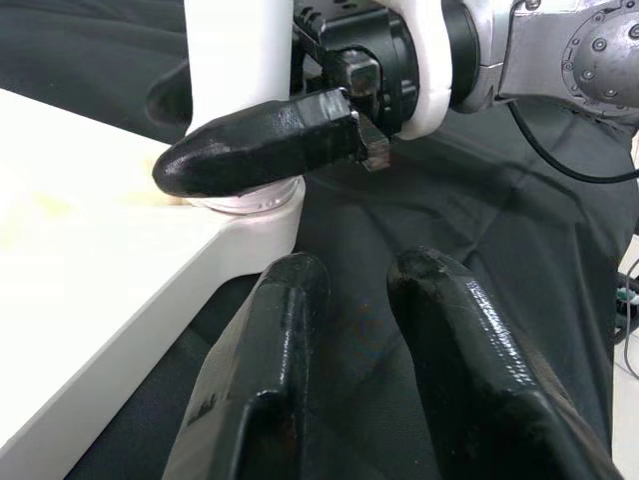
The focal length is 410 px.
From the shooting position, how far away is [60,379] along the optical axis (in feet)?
0.312

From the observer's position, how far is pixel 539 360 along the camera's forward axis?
0.199ft

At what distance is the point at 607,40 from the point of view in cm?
15.8

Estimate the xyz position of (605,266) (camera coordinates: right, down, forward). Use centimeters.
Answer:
(15.3, 1.5, 21.7)

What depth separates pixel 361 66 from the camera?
0.132 metres

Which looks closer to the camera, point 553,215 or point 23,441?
point 23,441

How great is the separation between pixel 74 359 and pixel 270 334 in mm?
65

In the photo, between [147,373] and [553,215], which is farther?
[553,215]

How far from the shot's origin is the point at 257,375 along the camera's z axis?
58 mm

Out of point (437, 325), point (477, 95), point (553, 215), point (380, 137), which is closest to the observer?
point (437, 325)

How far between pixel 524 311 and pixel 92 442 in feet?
0.591

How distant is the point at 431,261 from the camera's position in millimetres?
85

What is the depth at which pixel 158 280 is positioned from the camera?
0.395ft

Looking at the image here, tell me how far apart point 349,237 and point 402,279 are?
0.119 m

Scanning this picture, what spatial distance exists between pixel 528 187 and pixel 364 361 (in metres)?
0.175

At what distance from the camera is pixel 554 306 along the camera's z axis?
0.193m

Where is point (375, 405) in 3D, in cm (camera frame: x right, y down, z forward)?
(1.9, 5.9, 14.3)

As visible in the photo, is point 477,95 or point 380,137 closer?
point 380,137

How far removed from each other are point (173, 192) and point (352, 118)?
0.200 ft

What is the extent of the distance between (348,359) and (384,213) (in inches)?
3.70

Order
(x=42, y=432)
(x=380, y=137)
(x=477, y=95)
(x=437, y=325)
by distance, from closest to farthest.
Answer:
(x=437, y=325), (x=42, y=432), (x=380, y=137), (x=477, y=95)

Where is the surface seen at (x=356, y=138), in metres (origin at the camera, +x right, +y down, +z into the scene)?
(0.011, -0.032, 0.128)

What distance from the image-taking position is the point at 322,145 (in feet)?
0.418
